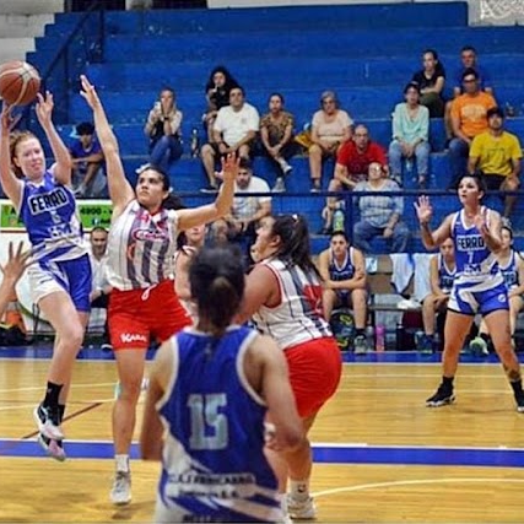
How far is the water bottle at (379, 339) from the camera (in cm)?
1349.2
